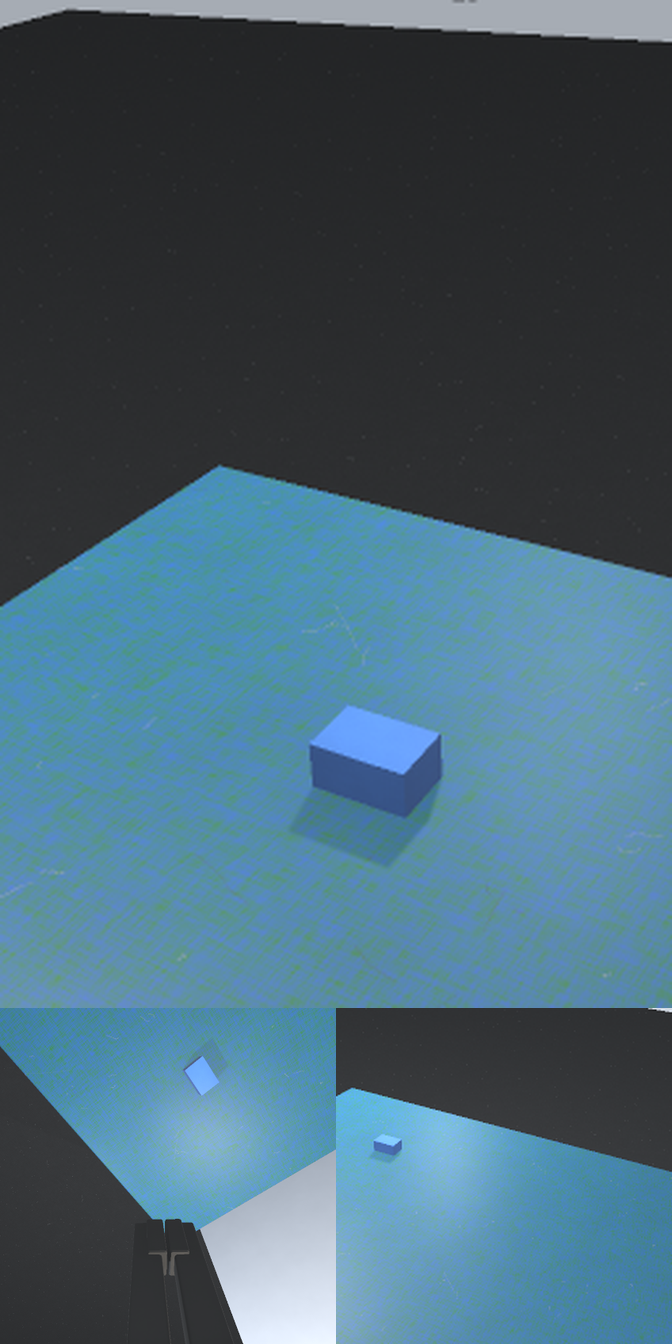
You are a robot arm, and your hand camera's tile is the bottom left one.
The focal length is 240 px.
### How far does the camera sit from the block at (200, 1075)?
About 33.6 cm.

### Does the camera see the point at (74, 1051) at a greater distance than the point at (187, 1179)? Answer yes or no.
No.

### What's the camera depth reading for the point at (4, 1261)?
About 126.9 cm.

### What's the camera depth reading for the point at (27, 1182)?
About 109.0 cm.

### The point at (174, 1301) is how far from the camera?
About 154.2 cm.

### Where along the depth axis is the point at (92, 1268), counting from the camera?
About 135.8 cm.

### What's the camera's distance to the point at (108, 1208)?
About 120.3 cm.

